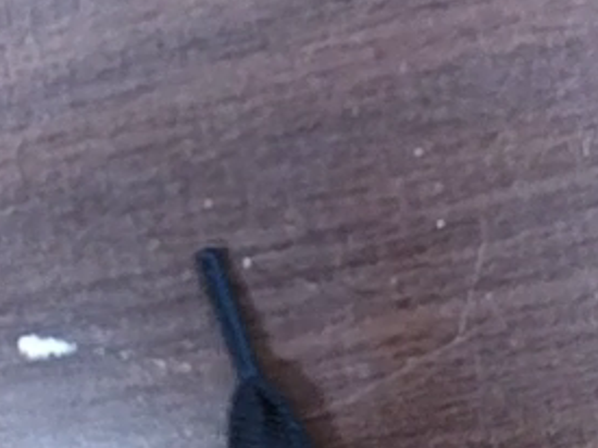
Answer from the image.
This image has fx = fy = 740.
lens-to-point [412, 255] distance: 9.5 cm
point [566, 442] observed depth: 9.2 cm
point [133, 98] depth (from camera): 10.1 cm
depth to point [288, 425]: 9.7 cm
point [57, 299] camera range: 10.2 cm
